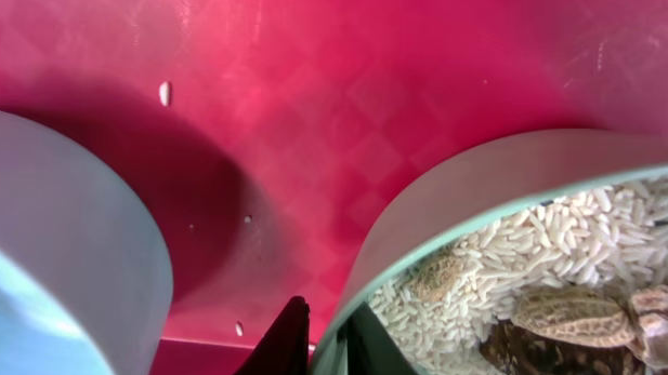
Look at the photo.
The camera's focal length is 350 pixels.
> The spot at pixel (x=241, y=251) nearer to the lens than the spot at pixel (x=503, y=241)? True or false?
false
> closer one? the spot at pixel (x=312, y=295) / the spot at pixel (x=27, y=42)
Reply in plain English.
The spot at pixel (x=27, y=42) is closest.
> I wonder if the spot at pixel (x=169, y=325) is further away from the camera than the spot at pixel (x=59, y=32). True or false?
true
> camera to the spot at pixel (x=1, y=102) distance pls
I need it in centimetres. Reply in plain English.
About 10.1 cm from the camera.
